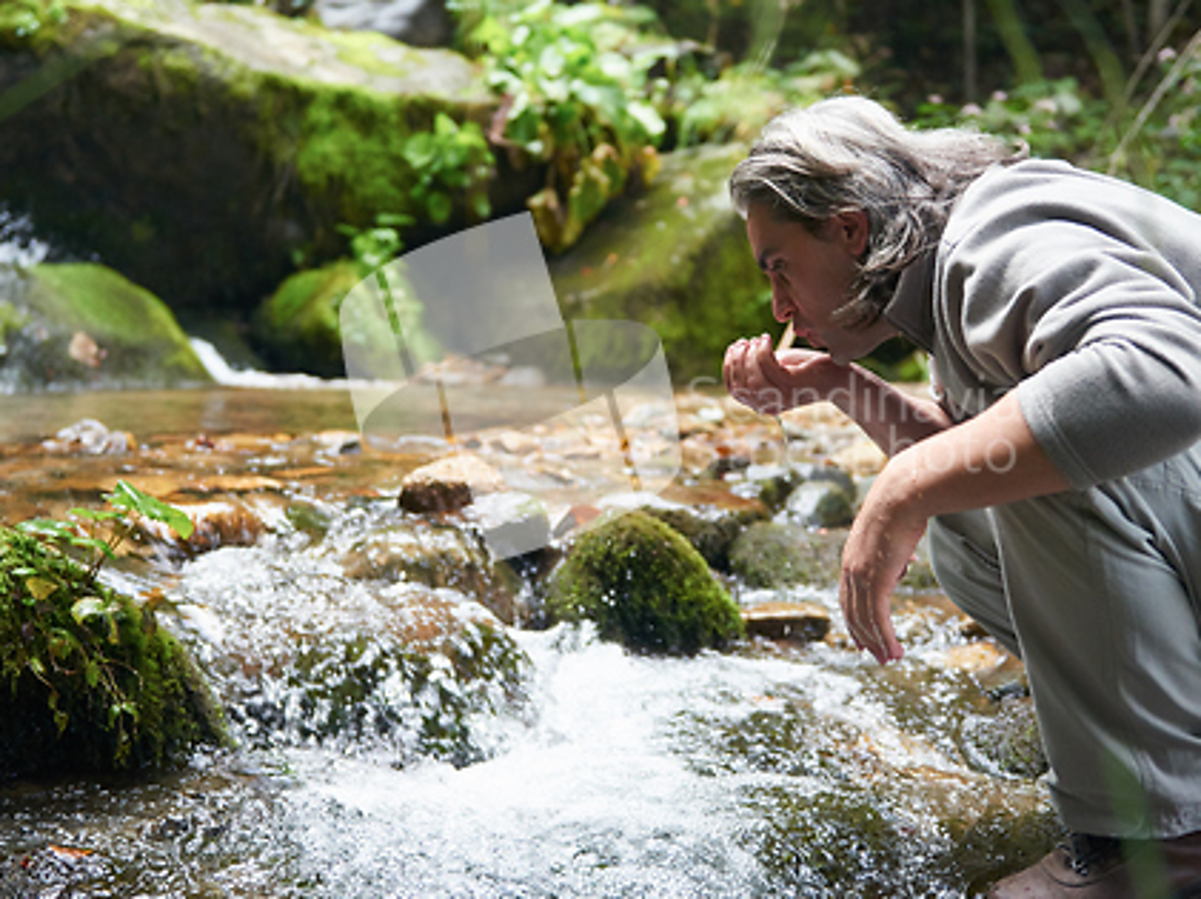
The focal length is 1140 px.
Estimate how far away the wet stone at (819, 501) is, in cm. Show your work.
Edge pixels: (783, 507), (855, 511)
Physical size ~ 20.5 cm
Size in pixels = sqrt((855 - 783)**2 + (511 - 507)**2) = 72 px
Depth = focal length * physical size / size in pixels = 1140 * 20.5 / 72 = 324.6 cm
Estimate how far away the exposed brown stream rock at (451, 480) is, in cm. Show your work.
Edge pixels: (399, 506), (493, 467)
Physical size ~ 24.6 cm
Size in pixels = sqrt((493 - 399)**2 + (506 - 467)**2) = 102 px
Depth = focal length * physical size / size in pixels = 1140 * 24.6 / 102 = 274.9 cm
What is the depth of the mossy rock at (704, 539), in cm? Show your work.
Edge pixels: (644, 511), (765, 516)
Physical size ~ 31.2 cm
Size in pixels = sqrt((765 - 644)**2 + (516 - 511)**2) = 121 px
Depth = focal length * physical size / size in pixels = 1140 * 31.2 / 121 = 294.0 cm
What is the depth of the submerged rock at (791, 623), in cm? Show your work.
Edge pixels: (742, 619), (830, 622)
Physical size ~ 19.4 cm
Size in pixels = sqrt((830 - 742)**2 + (622 - 619)**2) = 88 px
Depth = focal length * physical size / size in pixels = 1140 * 19.4 / 88 = 251.3 cm
